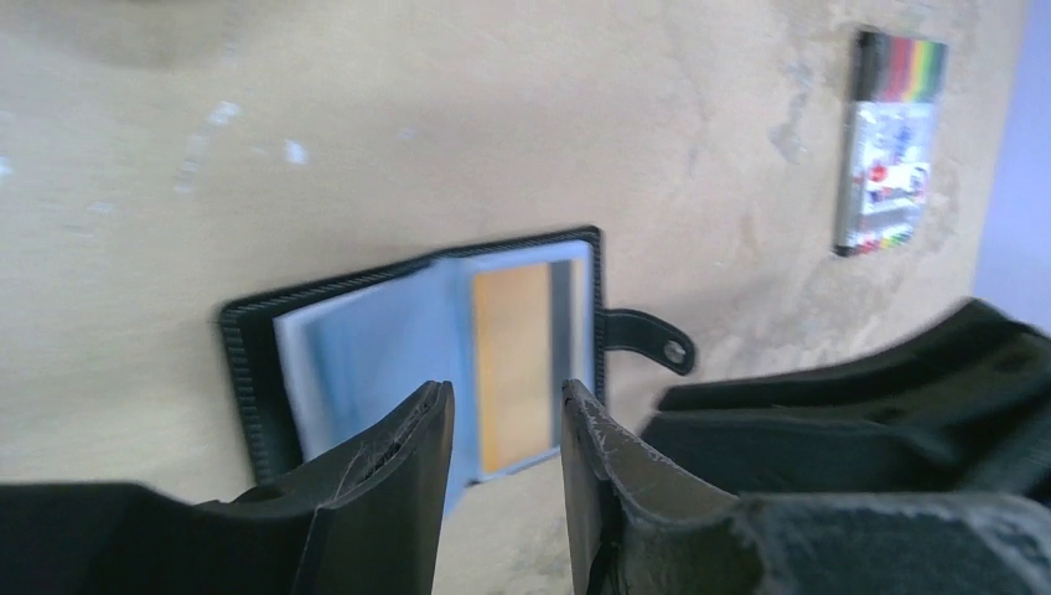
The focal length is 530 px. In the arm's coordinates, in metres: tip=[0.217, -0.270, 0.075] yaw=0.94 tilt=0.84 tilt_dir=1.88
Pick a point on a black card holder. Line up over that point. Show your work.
Black card holder: pixel (622, 329)
Where the gripper would land: (425, 346)
Gap right in the picture ≈ 0.105 m
Gap up in the picture ≈ -0.008 m (as if seen from straight overhead; perspective puts the point's pixel above the landing spot)
Picture right, in the arm's axes = (cos(yaw), sin(yaw)) = (cos(0.94), sin(0.94)) = (0.590, 0.808)
Picture up, in the arm's axes = (-sin(yaw), cos(yaw)) = (-0.808, 0.590)
Move = gap right × picture right + gap up × picture up = 0.105 × (0.590, 0.808) + (-0.008) × (-0.808, 0.590) = (0.068, 0.080) m
New position = tip + move = (0.217, -0.270) + (0.068, 0.080) = (0.285, -0.190) m
Length of the move = √(0.068² + 0.080²) = 0.105 m
Lined up before the move (within 0.02 m)? 0.105 ≥ 0.02, so no
